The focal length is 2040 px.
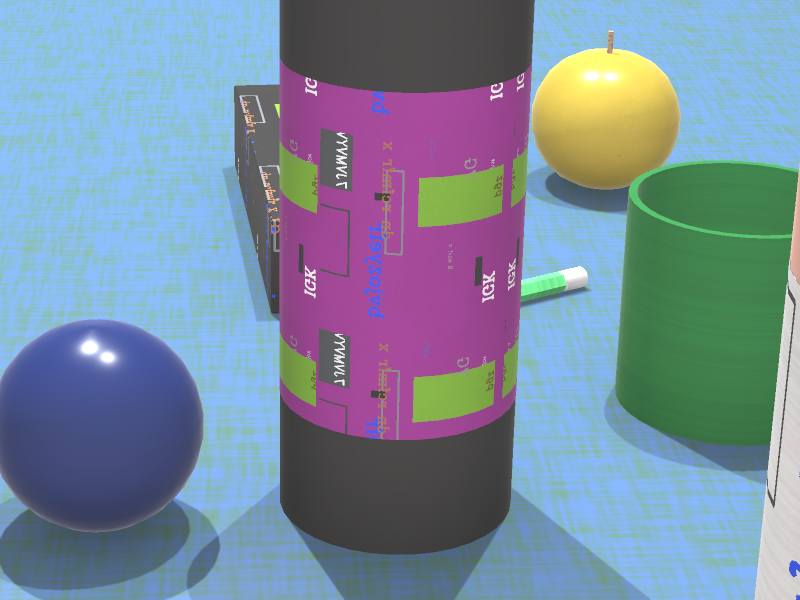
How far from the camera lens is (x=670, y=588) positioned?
2.037 ft

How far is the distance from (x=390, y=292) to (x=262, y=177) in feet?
0.815

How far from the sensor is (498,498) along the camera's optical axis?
650 millimetres

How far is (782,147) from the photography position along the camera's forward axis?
1.019m

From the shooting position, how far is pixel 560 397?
744mm

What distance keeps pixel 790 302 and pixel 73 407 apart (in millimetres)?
247

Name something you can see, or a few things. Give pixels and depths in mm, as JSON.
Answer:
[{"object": "ball", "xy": [98, 425], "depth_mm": 607}]

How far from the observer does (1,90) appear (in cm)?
107.9

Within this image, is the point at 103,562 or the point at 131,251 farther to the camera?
the point at 131,251

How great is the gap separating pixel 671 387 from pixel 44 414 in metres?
0.226

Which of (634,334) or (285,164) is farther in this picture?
(634,334)

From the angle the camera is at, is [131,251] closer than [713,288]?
No

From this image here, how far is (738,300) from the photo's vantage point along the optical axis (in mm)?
690

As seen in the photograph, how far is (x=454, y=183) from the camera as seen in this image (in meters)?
0.592

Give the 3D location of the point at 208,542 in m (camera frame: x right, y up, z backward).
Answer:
(-0.060, -0.076, -0.641)

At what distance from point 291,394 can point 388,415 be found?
36 mm

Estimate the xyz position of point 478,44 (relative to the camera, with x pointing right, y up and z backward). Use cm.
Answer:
(2.2, 7.3, -57.9)

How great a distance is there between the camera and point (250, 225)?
89.5cm
